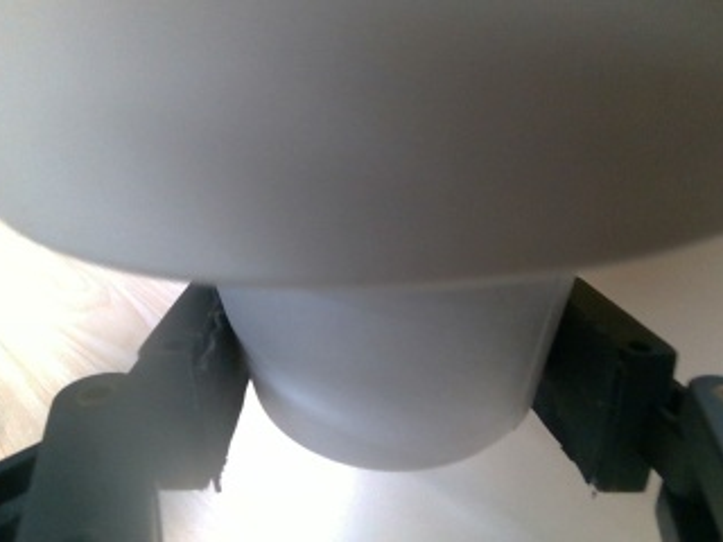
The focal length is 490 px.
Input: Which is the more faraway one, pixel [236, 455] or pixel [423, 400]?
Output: pixel [236, 455]
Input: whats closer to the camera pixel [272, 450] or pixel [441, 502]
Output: pixel [441, 502]
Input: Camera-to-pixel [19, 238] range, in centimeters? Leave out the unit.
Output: 42.1
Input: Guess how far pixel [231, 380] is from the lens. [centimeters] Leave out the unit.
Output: 8.5
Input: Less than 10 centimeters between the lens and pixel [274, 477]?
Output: no
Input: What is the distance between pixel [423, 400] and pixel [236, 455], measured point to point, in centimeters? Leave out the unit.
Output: 17.0
